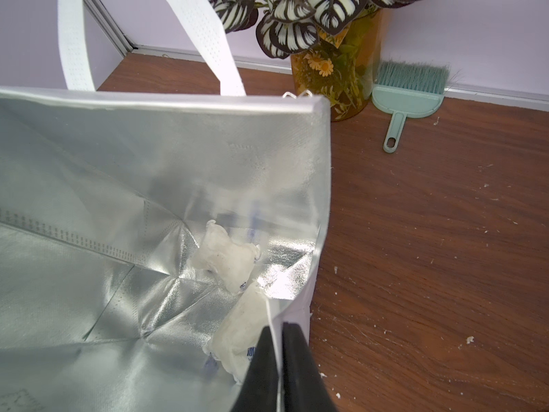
**Question:** For this image, is pixel <325, 70> less than 0.15 metres away from the camera? (Y/N)
**Answer:** N.

**Question:** Pixel <185, 347> is how far from the camera?
**Answer:** 0.284 metres.

**Question:** Which lies at the greater depth: pixel <308, 359> or pixel <405, 297>?
**Answer:** Pixel <405, 297>.

**Question:** closer to camera: pixel <525, 120> or pixel <10, 214>?
**Answer:** Pixel <10, 214>.

**Question:** What's the range from the camera to pixel <233, 279>?
**Answer:** 0.308 metres.

**Question:** If you stretched a string from pixel <325, 70> straight to pixel <185, 347>, how long would it be?
**Answer:** 0.411 metres.

**Question:** Checking: how far is pixel <233, 279> from pixel <405, 297>?
**Answer:** 0.224 metres.

